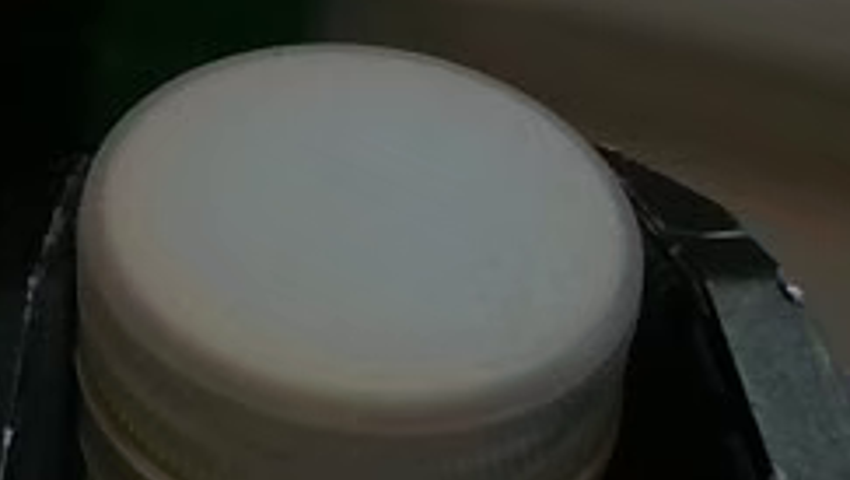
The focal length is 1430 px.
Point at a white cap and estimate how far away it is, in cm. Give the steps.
Position in the image: (365, 268)
Opposite edges: (85, 331), (627, 331)
Size in the image = 627 - 85 = 542 px
Real size ~ 3.1 cm
Distance = focal length * real size / size in the image = 1430 * 3.1 / 542 = 8.2 cm
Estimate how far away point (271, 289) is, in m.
0.078
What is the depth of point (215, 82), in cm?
9.4
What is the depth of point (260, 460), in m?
0.076
